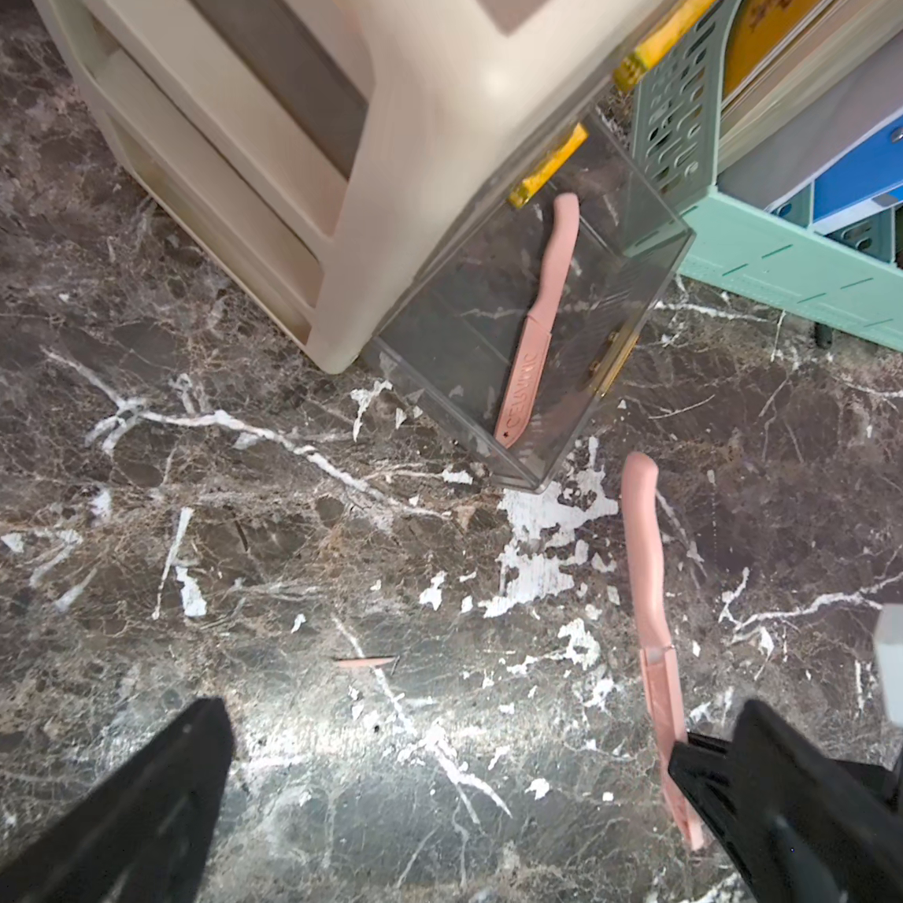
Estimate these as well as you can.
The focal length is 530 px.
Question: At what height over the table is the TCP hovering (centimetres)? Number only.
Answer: 23.2

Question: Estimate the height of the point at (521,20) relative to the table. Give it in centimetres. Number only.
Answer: 25.6

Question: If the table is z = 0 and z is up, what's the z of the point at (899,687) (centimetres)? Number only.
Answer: 21.7

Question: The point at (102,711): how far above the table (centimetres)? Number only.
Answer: 0.0

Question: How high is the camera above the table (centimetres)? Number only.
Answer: 32.4

